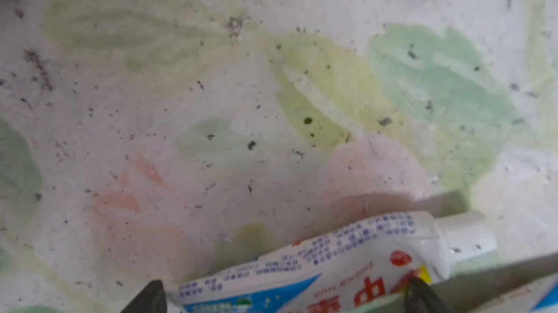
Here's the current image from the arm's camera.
**Question:** Please give the horizontal and the vertical move that line up the jaws with the toothpaste tube.
**Answer:** Right by 0.7cm, up by 0.8cm

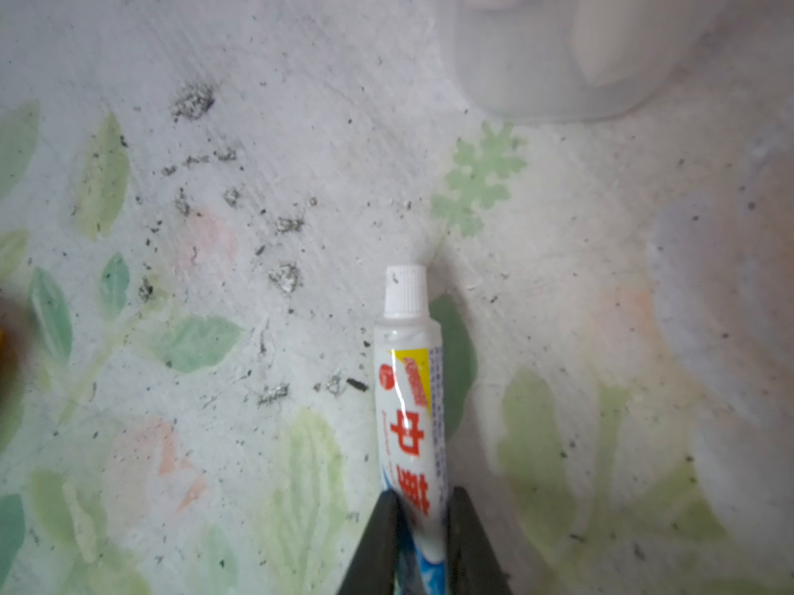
**Question:** Please give the horizontal and the vertical move that line up the jaws with the toothpaste tube at (409, 393).
a. left by 0.4cm, up by 3.3cm b. left by 0.4cm, down by 3.3cm
**Answer:** a

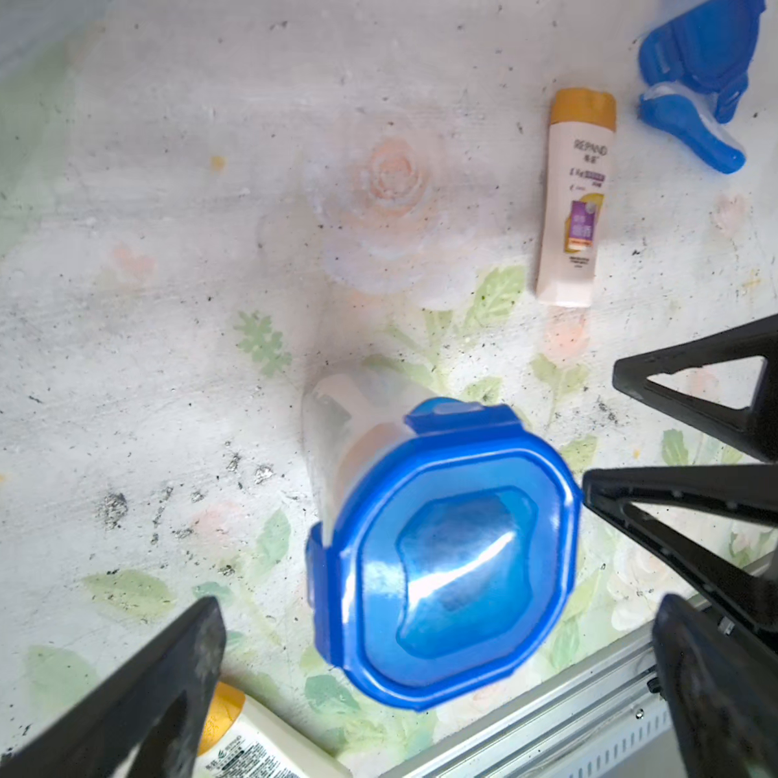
**Question:** Please give the horizontal and the vertical move that line up the jaws with the loose blue lid at (705, 47).
a. right by 18.2cm, down by 14.3cm b. left by 18.2cm, up by 14.3cm c. left by 18.2cm, down by 14.3cm d. right by 18.2cm, up by 14.3cm
**Answer:** d

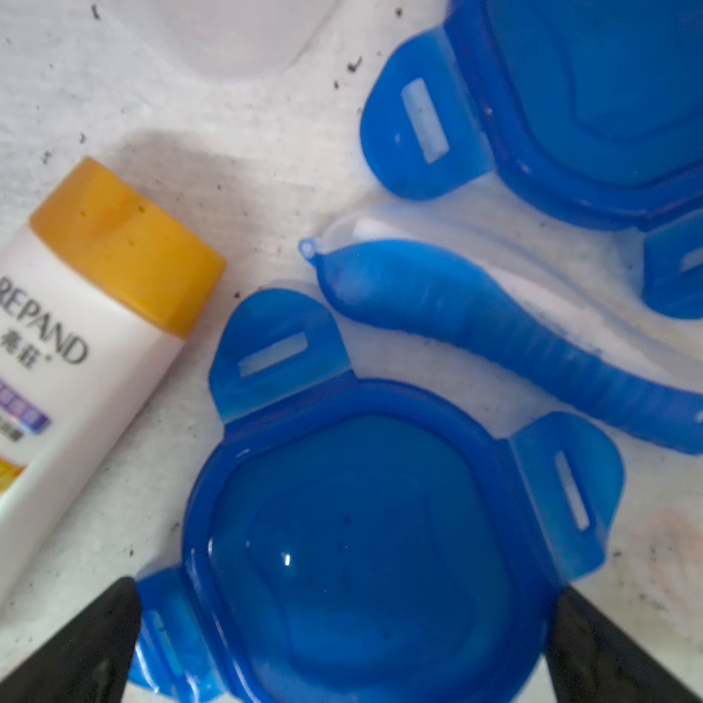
**Question:** Please give the horizontal and the vertical move that line up the jaws with the ribbed blue toothbrush at (545, 347).
a. right by 4.7cm, down by 5.1cm b. left by 4.7cm, up by 5.1cm c. right by 4.7cm, up by 5.1cm d. left by 4.7cm, down by 5.1cm
**Answer:** c

